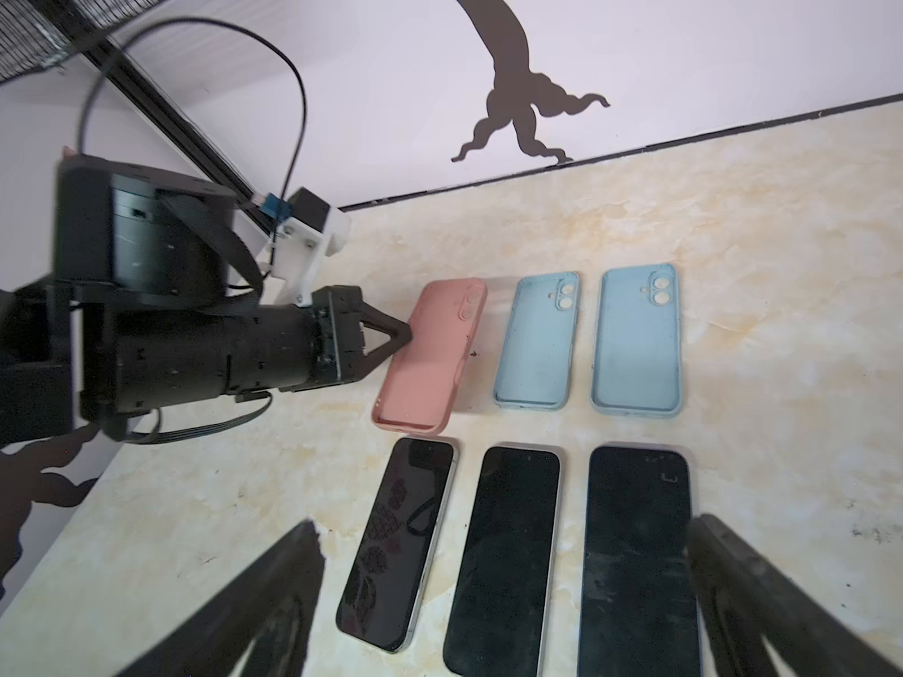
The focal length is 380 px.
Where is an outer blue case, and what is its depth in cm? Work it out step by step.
Pixel: (638, 344)
Opposite edges: (596, 340), (679, 340)
Size in the image = 679 − 596 = 83 px
Real size ≈ 7.2 cm
Distance = focal length × real size / size in the image = 380 × 7.2 / 83 = 33.0 cm
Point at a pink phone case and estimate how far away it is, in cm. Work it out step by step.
Pixel: (416, 398)
Opposite edges: (405, 432), (452, 279)
Size in the image = √((452 − 405)² + (432 − 279)²) = 160 px
Real size ≈ 14.8 cm
Distance = focal length × real size / size in the image = 380 × 14.8 / 160 = 35.1 cm
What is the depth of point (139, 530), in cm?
44.2
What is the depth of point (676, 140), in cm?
52.2
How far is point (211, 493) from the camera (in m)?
0.43
